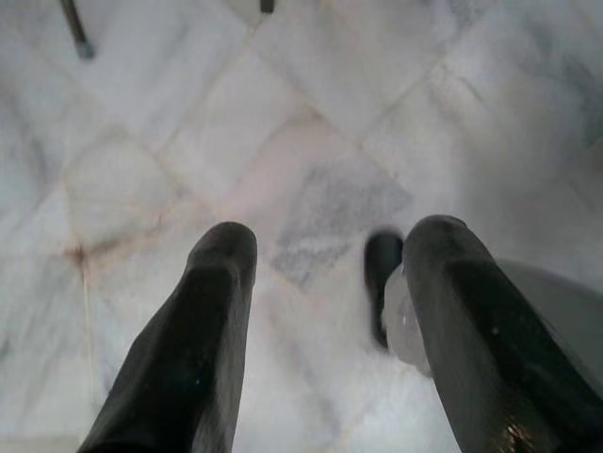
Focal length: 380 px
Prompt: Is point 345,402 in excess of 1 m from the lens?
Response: No

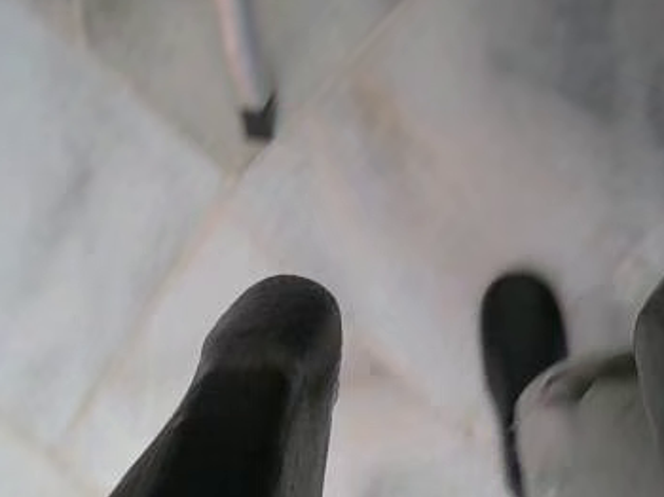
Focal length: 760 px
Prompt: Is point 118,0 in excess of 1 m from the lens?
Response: No

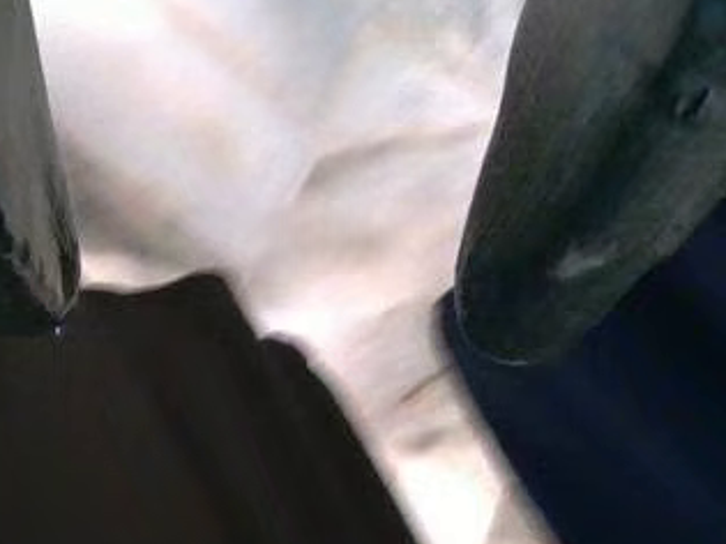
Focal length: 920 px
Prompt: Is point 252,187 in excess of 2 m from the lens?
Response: No

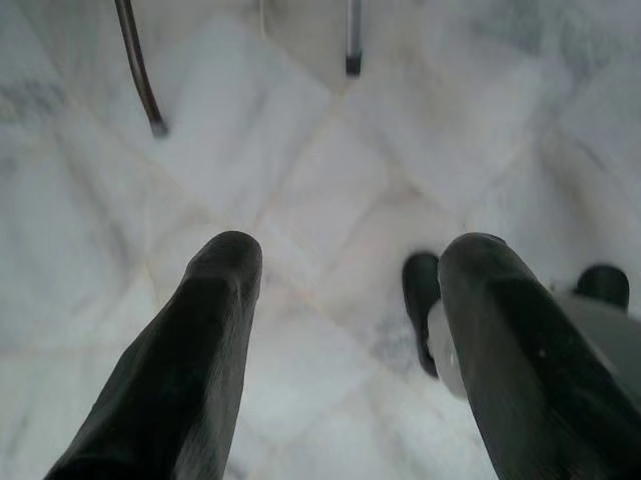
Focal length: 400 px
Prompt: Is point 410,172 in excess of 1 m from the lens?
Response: No

